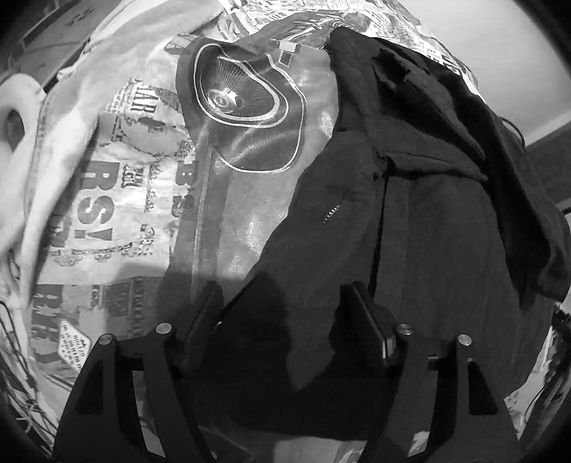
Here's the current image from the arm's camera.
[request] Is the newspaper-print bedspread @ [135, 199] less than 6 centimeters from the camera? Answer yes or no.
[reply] No.
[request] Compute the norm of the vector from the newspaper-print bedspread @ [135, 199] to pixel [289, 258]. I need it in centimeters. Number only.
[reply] 10.4
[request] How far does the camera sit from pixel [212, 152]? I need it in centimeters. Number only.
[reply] 14.2
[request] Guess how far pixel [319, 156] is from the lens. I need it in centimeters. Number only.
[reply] 14.2
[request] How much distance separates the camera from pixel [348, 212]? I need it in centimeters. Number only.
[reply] 12.9
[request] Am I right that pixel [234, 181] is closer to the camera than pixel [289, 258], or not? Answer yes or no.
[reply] No.
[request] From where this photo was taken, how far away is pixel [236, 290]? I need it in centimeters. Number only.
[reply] 12.1
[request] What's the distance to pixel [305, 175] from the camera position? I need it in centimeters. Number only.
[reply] 13.8
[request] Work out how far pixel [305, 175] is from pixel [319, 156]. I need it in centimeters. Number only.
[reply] 1.9
